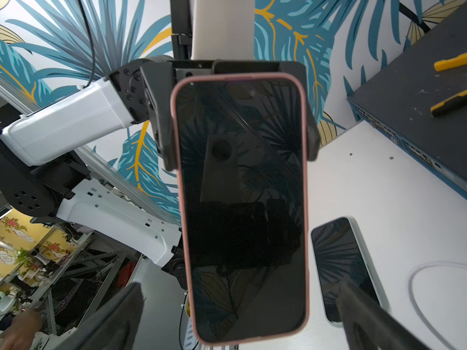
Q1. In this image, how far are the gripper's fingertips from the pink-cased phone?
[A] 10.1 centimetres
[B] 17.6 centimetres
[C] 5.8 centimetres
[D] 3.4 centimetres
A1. [A] 10.1 centimetres

